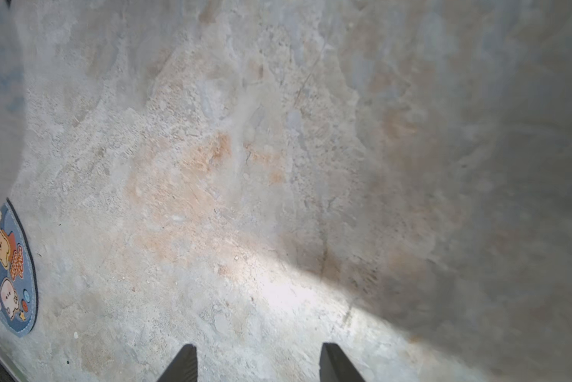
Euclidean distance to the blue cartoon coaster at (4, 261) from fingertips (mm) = 375
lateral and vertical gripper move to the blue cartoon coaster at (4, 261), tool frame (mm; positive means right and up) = -308, -106
